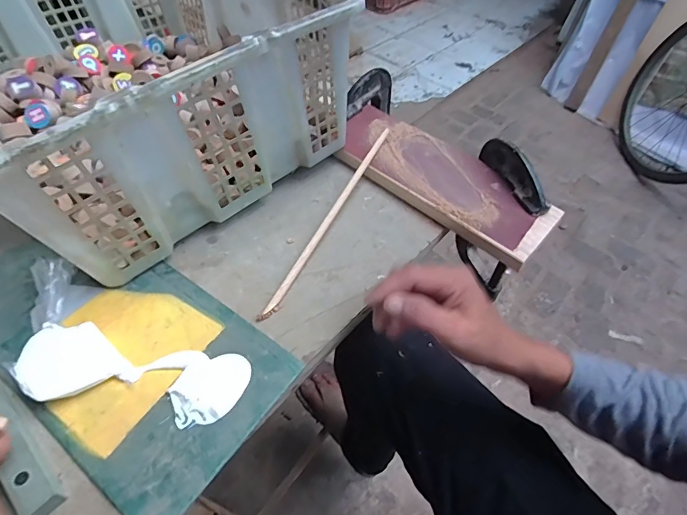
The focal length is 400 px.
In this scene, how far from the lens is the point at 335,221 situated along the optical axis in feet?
1.453

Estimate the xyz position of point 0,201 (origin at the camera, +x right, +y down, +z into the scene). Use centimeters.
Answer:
(-21.8, -3.7, 27.7)

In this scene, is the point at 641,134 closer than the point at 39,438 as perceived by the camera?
No

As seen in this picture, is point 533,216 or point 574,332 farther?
point 574,332

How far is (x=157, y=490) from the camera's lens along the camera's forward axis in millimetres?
296

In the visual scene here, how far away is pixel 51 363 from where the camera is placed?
1.101 ft

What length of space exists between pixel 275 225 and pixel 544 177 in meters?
1.473

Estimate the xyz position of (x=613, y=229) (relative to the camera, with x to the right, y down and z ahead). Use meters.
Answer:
(1.033, -0.108, 1.460)

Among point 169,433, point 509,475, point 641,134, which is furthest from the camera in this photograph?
point 641,134

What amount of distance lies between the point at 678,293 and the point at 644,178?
549 millimetres

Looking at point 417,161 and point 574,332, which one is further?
point 574,332

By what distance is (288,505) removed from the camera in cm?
96.4

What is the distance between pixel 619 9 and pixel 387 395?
6.588 ft

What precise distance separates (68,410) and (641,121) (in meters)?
2.099

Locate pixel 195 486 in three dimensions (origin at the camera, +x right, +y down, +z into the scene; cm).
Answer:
(-9.9, 15.6, 29.7)

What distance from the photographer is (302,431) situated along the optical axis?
1.047 metres

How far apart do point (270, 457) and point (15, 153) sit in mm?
938

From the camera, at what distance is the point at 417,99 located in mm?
1936

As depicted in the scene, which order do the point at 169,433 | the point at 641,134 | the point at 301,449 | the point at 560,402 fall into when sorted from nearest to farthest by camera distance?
the point at 169,433, the point at 560,402, the point at 301,449, the point at 641,134

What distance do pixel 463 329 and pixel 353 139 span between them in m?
0.294

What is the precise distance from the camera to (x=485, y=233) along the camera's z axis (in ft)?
1.342

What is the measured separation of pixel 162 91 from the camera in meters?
0.289

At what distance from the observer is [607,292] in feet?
4.126
